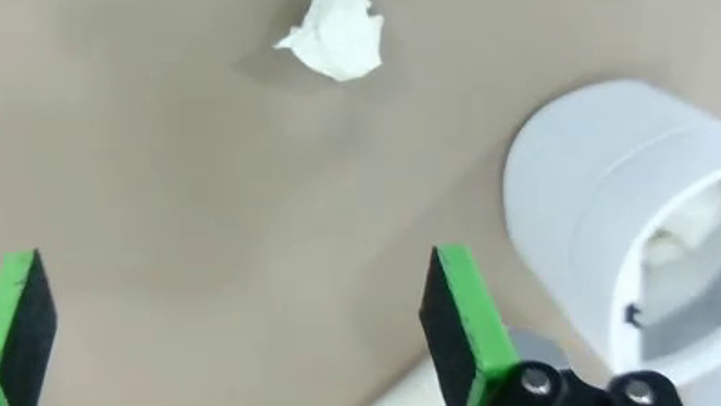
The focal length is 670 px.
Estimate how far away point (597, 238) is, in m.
0.295
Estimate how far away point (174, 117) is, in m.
0.362
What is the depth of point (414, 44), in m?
0.367
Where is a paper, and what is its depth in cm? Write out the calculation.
Pixel: (335, 41)
Edge pixels: (313, 2), (380, 48)
Span in pixels = √((380 - 313)² + (48 - 2)²) = 81 px
True span ≈ 4.0 cm
Distance = focal length × true span / span in pixels = 670 × 4.0 / 81 = 33.1 cm
